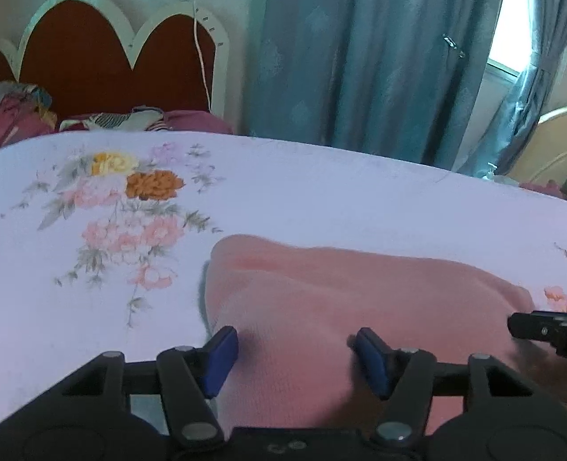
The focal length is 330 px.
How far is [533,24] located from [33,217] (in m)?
1.650

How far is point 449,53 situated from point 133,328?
4.258 feet

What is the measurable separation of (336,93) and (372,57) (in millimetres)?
201

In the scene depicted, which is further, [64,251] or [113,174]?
[113,174]

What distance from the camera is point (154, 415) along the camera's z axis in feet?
0.416

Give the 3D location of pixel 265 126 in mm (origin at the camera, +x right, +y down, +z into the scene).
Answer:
(-71, -403, 1232)

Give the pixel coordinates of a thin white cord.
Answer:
(201,60)

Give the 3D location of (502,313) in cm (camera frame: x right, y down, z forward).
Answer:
(15.5, 5.6, 19.0)

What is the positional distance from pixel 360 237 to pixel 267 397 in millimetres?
177

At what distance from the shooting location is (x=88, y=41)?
1027 millimetres

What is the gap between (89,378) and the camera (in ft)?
0.258

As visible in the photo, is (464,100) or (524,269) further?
(464,100)

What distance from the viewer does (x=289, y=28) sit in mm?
1018

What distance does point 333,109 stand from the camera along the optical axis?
3.949 feet

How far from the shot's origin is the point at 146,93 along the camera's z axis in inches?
46.11

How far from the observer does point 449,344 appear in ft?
0.540

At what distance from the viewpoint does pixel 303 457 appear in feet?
0.164
